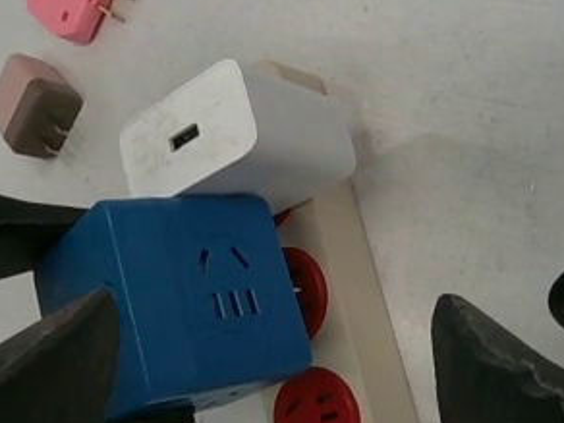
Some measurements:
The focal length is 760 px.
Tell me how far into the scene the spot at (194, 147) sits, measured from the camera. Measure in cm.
22.9 cm.

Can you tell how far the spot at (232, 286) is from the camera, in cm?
22.6 cm.

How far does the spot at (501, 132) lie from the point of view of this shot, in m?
0.261 m.

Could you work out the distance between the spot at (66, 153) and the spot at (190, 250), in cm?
22.2 cm.

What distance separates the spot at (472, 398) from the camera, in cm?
11.5 cm.

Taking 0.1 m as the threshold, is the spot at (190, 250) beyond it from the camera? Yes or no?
Yes.

